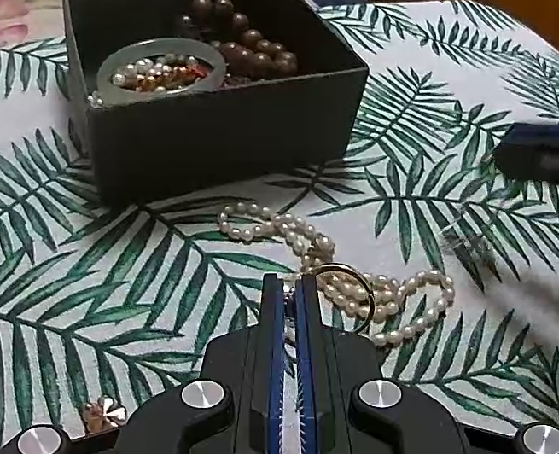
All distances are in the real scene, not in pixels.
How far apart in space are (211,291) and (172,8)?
18.0 cm

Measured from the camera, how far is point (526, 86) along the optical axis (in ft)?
1.178

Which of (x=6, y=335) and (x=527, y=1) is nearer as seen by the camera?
(x=6, y=335)

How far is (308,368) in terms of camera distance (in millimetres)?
94

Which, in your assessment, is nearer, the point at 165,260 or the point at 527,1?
the point at 165,260

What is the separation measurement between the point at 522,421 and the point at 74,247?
0.199m

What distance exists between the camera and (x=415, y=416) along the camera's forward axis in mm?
77

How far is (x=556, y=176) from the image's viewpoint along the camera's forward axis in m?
0.179

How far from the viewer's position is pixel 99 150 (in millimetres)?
201

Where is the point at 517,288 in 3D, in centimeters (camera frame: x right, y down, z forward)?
(11.3, 3.2, 23.2)

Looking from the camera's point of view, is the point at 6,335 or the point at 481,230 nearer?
the point at 6,335

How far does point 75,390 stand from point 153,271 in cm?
6.1

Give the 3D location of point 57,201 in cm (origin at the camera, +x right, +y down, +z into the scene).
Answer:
(-10.3, -1.0, 22.8)

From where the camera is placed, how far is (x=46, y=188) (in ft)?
0.760

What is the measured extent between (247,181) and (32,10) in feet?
2.954

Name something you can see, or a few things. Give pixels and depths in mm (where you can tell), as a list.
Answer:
- pearl necklace (311, 245)
- black open box (205, 126): 215 mm

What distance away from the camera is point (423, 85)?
33.6 centimetres

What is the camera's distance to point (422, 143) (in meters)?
0.293
